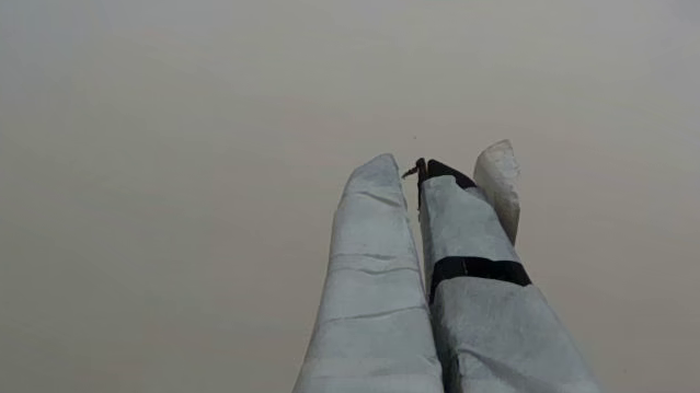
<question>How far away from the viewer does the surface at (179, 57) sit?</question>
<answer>34.5 centimetres</answer>
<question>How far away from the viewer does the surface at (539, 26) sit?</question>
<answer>35.3 centimetres</answer>
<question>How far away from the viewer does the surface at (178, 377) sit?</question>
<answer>24.4 centimetres</answer>
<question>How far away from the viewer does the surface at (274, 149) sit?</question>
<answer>30.5 centimetres</answer>
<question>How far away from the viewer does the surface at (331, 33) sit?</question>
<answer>35.3 centimetres</answer>
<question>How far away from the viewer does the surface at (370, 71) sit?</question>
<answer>33.5 centimetres</answer>
